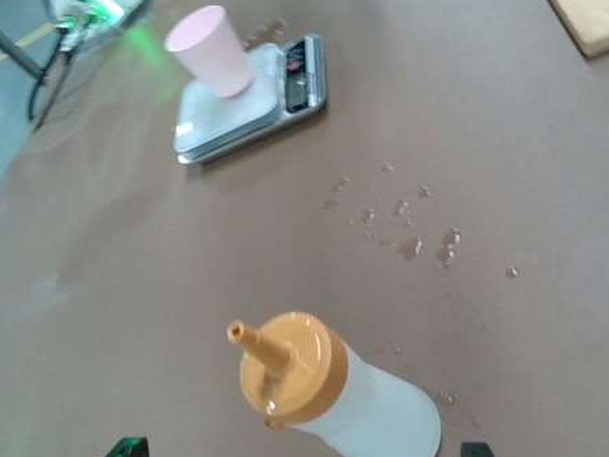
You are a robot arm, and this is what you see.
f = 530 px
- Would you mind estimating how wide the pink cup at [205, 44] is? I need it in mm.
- Probably around 66 millimeters.
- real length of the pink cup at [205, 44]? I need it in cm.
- Maybe 10.4 centimeters.
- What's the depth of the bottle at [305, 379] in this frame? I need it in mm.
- Looks like 249 millimeters.
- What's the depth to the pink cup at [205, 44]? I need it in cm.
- Roughly 58.2 centimeters.
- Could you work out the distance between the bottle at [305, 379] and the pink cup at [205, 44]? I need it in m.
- Estimated: 0.464 meters.
